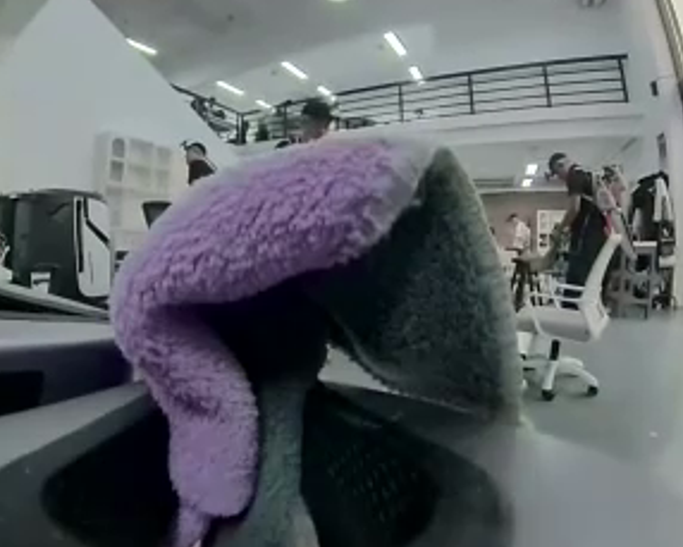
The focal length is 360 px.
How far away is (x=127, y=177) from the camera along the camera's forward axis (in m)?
3.49

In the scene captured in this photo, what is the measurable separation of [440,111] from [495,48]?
1.29 meters

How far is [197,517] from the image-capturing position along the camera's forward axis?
3.36 inches

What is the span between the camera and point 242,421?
85mm

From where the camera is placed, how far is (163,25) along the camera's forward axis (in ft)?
15.29

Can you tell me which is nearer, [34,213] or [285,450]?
[285,450]

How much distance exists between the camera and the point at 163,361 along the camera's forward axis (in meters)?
0.07

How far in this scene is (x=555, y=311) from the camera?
196.0 centimetres

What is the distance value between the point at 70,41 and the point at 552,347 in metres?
4.83

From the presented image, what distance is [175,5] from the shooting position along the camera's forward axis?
4558 millimetres

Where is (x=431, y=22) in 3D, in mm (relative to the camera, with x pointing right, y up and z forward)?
(1639, 3888, 5016)

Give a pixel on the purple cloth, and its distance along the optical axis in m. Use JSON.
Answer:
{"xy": [271, 256], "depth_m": 0.064}

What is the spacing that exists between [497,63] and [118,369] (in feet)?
20.63

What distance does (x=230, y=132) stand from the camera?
585.5 cm

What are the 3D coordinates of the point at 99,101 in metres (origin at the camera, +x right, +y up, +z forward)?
(-2.577, 1.823, 3.000)

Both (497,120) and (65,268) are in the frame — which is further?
(497,120)

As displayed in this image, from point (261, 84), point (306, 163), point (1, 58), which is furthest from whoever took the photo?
point (261, 84)

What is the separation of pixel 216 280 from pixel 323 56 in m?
6.78
